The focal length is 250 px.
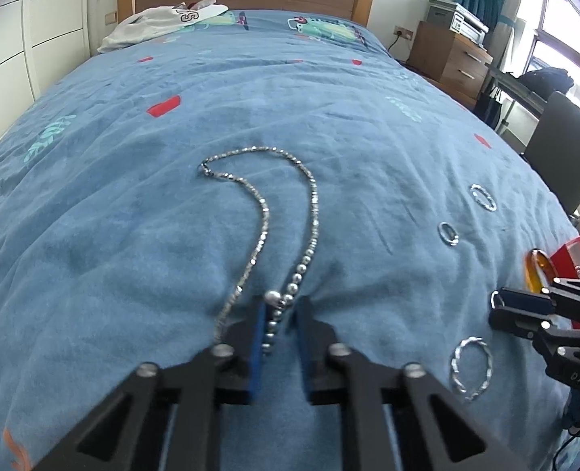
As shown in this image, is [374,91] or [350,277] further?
[374,91]

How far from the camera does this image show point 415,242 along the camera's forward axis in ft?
0.499

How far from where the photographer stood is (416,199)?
0.587 feet

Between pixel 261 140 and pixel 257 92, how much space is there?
119mm

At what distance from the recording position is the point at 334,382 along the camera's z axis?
70 mm

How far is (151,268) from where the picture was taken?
114 mm

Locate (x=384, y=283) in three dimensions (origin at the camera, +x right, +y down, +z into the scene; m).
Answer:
(0.053, 0.027, 0.130)

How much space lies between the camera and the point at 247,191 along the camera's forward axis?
0.513 feet

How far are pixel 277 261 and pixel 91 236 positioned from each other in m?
0.117

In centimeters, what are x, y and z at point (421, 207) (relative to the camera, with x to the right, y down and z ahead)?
(10.3, -2.2, 17.5)

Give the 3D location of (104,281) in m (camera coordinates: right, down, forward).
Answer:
(-0.099, 0.024, 0.104)

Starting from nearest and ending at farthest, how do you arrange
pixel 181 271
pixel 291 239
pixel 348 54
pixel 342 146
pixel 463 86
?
pixel 181 271 < pixel 291 239 < pixel 342 146 < pixel 348 54 < pixel 463 86

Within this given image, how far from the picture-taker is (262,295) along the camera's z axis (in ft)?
0.382

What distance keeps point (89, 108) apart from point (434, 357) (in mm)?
452

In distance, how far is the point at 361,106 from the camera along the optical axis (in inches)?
11.21

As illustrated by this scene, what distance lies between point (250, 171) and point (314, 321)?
0.112 meters

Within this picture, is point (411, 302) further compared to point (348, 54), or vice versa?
point (348, 54)

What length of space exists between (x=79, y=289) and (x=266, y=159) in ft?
0.505

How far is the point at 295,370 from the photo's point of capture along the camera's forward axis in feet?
0.323

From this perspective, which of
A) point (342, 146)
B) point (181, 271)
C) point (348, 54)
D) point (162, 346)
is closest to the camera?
point (162, 346)

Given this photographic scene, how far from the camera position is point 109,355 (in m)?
0.083

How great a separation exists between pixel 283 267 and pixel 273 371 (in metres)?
0.053
